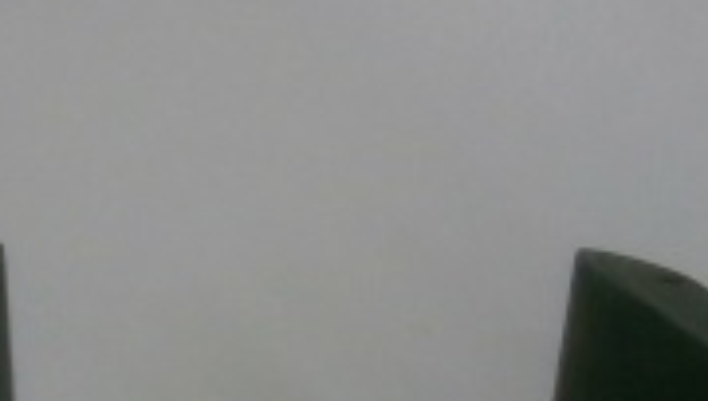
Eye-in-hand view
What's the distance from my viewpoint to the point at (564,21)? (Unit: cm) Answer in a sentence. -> From the lens, the point at (564,21) is about 31.1 cm away.
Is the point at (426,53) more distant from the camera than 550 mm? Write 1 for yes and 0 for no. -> 0
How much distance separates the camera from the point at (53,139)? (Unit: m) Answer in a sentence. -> The point at (53,139) lies at roughly 0.253 m from the camera.
